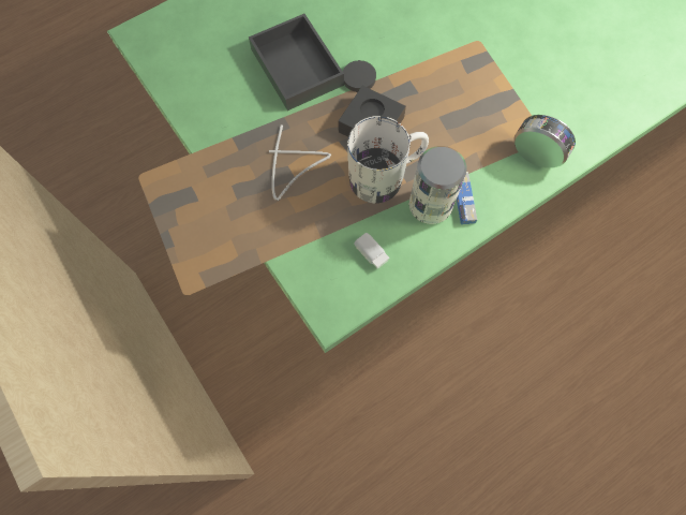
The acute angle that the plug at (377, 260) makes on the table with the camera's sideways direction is 51°.
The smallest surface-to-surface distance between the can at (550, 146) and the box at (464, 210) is 83 mm.
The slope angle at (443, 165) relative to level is 0°.
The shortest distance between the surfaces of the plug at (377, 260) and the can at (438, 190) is 73 mm.
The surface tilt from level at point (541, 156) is 90°.
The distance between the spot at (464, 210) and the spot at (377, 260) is 153 mm.
